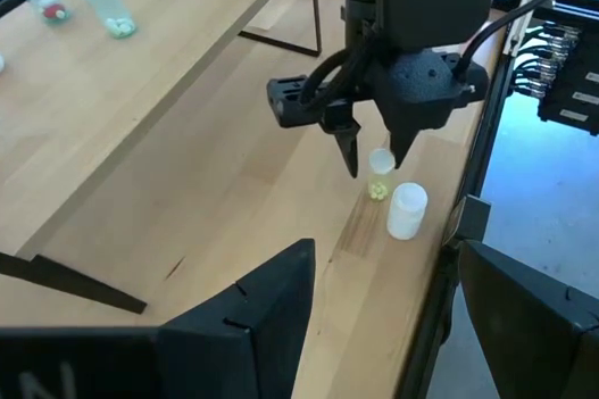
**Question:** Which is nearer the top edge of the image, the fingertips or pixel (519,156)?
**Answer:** Pixel (519,156).

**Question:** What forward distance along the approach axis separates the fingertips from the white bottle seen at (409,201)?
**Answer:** Approx. 0.213 m.

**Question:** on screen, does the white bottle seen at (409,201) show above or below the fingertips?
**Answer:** Above.

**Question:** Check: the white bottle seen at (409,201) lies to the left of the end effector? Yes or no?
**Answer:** No

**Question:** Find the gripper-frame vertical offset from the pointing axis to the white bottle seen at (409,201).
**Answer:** 0.061 m down.

